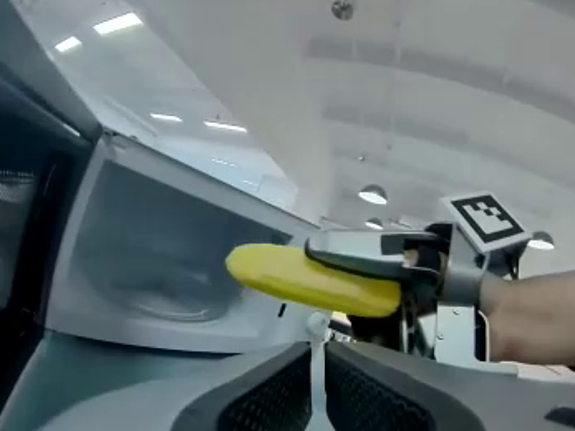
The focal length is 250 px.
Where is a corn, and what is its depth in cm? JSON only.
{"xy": [304, 280], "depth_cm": 19.0}
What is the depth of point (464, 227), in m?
0.183
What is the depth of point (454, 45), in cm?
242.8
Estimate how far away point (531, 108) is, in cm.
266.0
